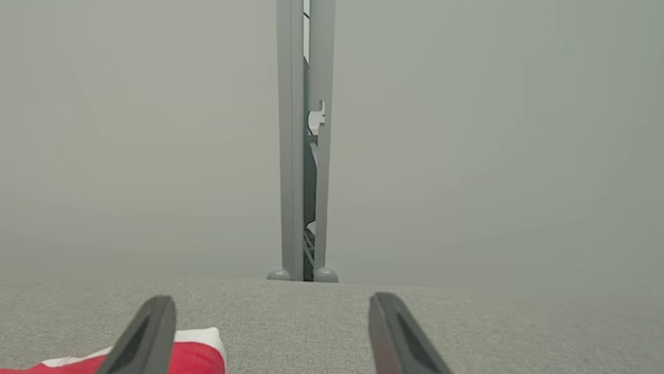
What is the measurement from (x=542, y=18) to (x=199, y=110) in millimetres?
436

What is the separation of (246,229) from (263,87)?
0.673 ft

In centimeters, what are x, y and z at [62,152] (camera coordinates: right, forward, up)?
(-39.5, 66.3, 5.3)

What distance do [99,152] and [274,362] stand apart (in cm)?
47.1

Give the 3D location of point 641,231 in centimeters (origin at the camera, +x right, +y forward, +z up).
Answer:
(40.4, 68.2, -6.0)

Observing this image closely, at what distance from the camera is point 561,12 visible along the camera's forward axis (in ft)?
2.003

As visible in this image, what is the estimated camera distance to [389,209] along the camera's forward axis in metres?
0.689

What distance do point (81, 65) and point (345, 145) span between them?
378 mm

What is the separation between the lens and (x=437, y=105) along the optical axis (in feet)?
2.118

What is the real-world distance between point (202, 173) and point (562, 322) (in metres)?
0.471

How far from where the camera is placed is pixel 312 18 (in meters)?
0.622

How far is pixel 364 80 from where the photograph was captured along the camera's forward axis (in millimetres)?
640

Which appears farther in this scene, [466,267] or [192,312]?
[466,267]

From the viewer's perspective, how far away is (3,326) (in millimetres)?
378

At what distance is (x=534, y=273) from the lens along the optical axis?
70.6cm

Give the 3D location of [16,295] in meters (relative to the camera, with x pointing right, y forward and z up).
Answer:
(-0.316, 0.433, -0.108)

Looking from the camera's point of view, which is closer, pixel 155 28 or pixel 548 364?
pixel 548 364

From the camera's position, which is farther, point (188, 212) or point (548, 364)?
point (188, 212)

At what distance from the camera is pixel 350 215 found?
0.695 m

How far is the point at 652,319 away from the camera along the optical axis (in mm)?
440

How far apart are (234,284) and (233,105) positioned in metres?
0.269
